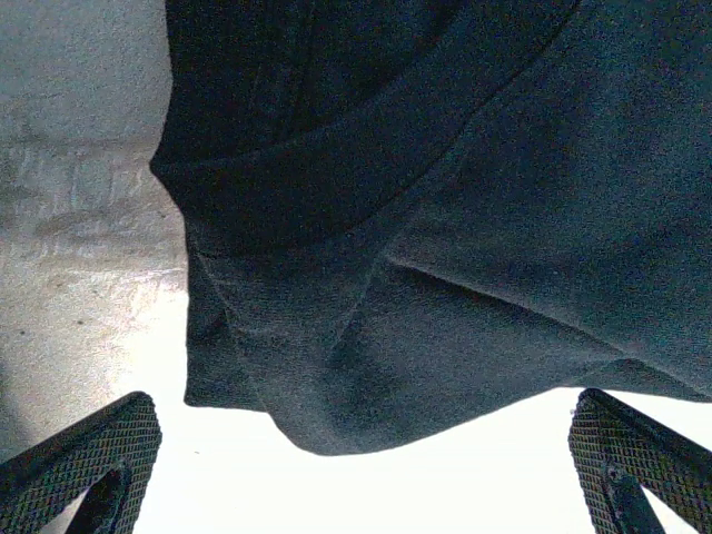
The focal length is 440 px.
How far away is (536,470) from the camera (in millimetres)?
165

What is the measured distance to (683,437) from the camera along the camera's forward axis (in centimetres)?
6.9

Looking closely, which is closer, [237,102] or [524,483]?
[237,102]

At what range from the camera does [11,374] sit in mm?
125

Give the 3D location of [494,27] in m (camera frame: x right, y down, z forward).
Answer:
(0.032, -0.055, 0.100)

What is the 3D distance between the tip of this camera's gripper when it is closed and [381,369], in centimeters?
2.7

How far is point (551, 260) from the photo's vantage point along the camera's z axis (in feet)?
0.38

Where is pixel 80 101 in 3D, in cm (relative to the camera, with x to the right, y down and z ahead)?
(-6.5, -3.8, 10.1)

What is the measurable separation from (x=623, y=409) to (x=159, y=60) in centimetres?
12.1

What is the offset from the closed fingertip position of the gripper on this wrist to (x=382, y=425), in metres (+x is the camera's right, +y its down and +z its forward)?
(0.006, 0.014, 0.030)

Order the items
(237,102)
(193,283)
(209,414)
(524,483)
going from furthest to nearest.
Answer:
(524,483) → (209,414) → (193,283) → (237,102)

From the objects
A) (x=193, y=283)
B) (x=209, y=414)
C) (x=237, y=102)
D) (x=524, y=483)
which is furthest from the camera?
(x=524, y=483)

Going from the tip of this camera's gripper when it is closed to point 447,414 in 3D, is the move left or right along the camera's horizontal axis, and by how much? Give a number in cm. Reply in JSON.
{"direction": "right", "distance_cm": 2.6}

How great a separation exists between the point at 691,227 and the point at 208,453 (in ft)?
0.53

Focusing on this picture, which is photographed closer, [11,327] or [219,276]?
[219,276]

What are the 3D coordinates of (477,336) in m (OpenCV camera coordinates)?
(0.034, 0.020, 0.121)

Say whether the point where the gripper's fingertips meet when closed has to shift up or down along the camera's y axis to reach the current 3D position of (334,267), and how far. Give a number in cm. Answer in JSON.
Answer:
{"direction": "up", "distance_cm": 3.2}

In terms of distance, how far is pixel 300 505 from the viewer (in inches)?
6.20

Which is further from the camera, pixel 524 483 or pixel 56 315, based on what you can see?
pixel 524 483

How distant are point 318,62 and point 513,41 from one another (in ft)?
0.15

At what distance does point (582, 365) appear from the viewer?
12.9cm

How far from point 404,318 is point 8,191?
105 millimetres

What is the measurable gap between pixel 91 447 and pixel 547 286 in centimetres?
10.9

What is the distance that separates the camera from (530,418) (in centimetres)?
15.5

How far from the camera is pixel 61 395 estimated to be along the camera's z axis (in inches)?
5.10

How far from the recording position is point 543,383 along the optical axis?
0.13m

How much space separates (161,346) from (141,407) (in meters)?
0.04
